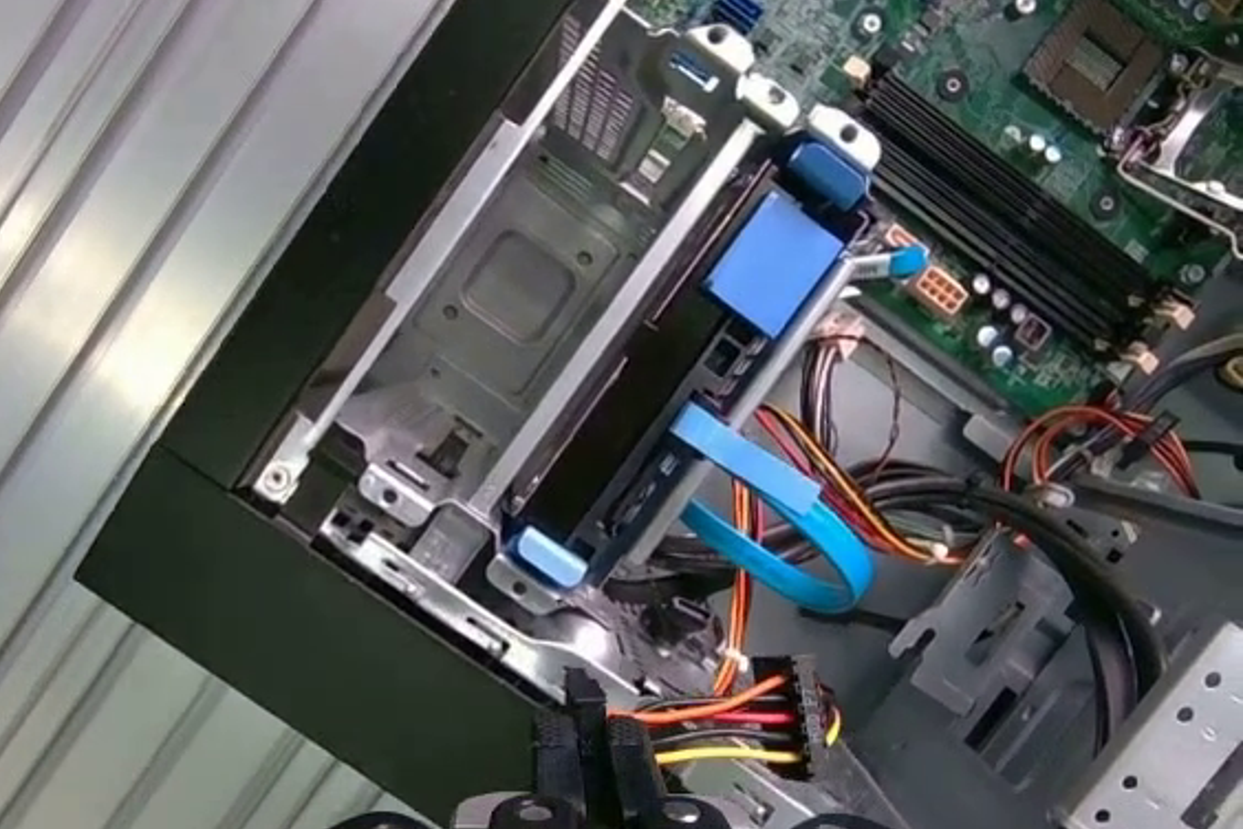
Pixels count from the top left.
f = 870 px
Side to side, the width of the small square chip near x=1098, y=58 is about 4 cm.
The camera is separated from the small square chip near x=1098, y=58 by 32 cm.
